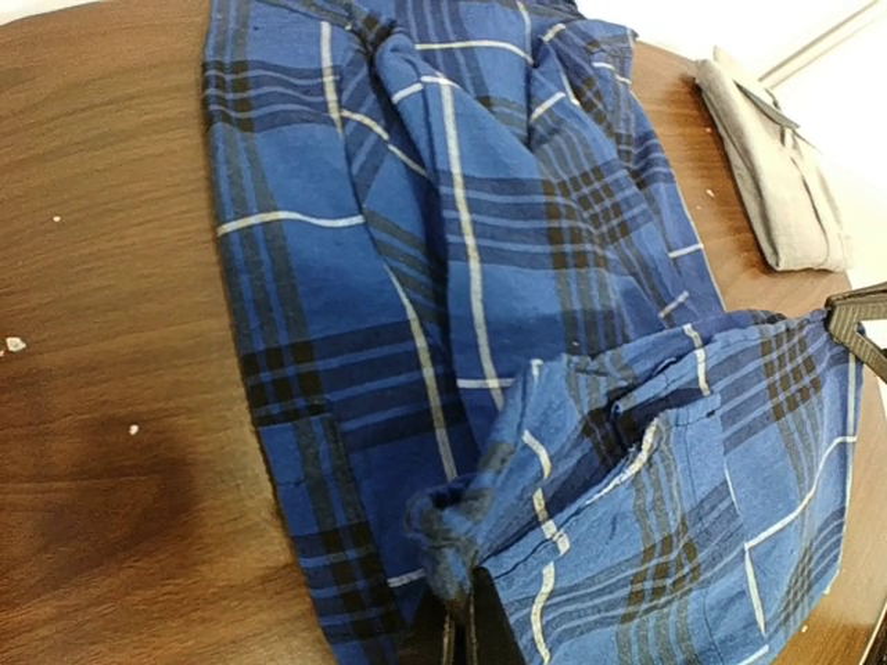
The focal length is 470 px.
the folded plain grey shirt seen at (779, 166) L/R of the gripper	right
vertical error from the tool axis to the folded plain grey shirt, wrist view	9.8 centimeters up
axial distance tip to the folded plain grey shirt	30.2 centimeters
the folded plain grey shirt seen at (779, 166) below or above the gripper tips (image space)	above
